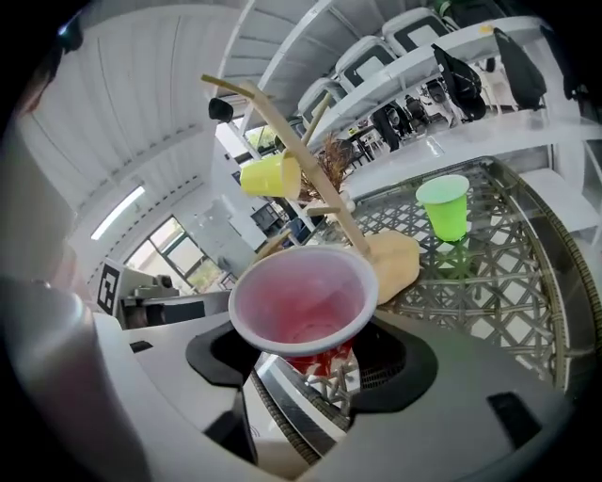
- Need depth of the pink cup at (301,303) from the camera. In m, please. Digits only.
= 0.10
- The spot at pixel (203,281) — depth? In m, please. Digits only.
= 3.09
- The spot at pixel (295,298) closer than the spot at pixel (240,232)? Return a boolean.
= True
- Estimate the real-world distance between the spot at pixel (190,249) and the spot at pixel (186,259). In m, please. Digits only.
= 0.28
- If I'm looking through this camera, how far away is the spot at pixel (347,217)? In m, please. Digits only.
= 0.19
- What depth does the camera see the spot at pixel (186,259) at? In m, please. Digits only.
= 2.96
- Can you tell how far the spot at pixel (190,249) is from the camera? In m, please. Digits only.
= 3.03
